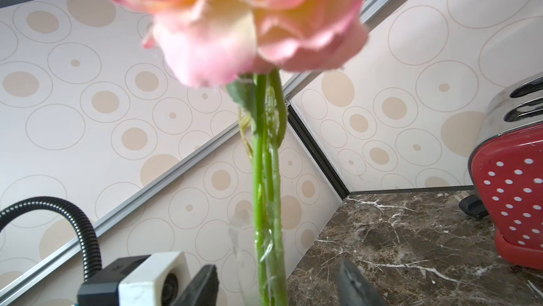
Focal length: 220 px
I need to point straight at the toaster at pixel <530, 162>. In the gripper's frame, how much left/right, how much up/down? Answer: Shift 28 centimeters right and 3 centimeters down.
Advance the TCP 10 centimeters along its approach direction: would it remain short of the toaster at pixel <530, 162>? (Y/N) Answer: Y
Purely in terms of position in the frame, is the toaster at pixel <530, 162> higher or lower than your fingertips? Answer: In the frame, the toaster at pixel <530, 162> appears higher than the fingertips.
